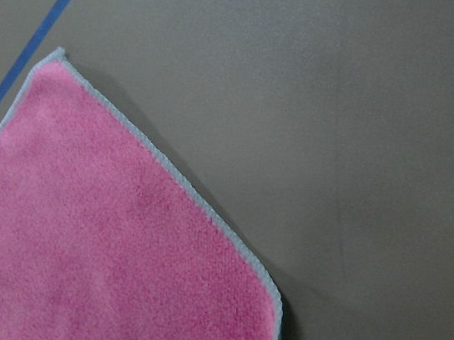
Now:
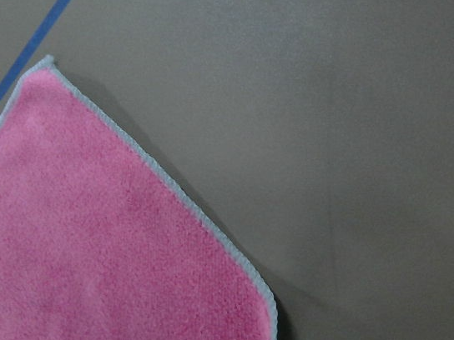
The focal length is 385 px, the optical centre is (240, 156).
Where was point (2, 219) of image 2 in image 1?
[11, 211]
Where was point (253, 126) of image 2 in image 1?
[260, 115]
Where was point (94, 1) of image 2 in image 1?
out of view
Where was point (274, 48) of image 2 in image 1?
[281, 38]
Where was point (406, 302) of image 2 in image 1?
[414, 289]
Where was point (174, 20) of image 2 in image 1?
[181, 11]
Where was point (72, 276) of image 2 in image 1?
[80, 266]
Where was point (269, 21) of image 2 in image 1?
[276, 10]
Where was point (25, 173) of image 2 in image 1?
[33, 165]
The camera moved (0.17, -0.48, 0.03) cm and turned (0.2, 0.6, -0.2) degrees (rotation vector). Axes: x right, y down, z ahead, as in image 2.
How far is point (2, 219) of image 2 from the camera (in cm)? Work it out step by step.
In image 1: (11, 211)
Lens distortion: small
Without the rotation = (11, 211) rotated by (-0.2, -0.6, 0.2) degrees = (5, 212)
Shift in y = 212 - 219 = -7 px, too small to triangulate
Depth ≈ 24.9 cm
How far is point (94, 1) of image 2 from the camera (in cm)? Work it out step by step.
In image 1: out of view, so can't triangulate
Depth ≈ 25.1 cm
